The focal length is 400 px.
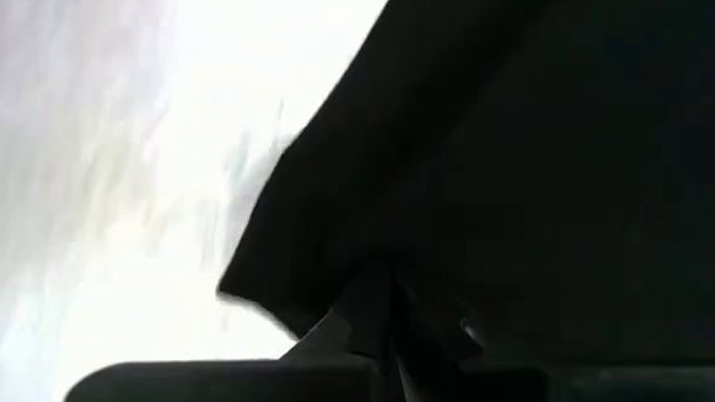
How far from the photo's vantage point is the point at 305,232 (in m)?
0.14

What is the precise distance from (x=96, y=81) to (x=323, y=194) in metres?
0.09

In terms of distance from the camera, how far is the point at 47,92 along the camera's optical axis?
0.13 metres

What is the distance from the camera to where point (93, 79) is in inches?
5.21

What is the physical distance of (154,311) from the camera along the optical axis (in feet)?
0.49

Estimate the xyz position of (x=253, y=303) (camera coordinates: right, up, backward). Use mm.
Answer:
(-39, -38, -146)

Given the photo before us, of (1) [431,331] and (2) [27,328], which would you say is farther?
(2) [27,328]

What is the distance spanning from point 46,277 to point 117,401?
5.90 inches

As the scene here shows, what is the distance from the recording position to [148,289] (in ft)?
0.48

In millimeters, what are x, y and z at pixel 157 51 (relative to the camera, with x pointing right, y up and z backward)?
(-65, 49, -129)

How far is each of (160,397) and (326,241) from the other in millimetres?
107

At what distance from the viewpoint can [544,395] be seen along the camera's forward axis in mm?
35

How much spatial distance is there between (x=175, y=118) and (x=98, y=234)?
5.3 centimetres

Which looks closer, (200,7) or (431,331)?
(431,331)

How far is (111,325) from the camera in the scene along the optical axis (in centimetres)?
15.1

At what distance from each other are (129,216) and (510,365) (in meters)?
0.14

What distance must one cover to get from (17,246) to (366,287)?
0.14 meters

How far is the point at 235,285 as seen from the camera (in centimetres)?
14.5

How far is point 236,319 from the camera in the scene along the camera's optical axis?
14.7cm

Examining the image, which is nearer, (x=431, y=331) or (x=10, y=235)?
(x=431, y=331)

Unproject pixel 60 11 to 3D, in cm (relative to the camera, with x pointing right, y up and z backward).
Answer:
(-9.7, 6.2, -12.8)
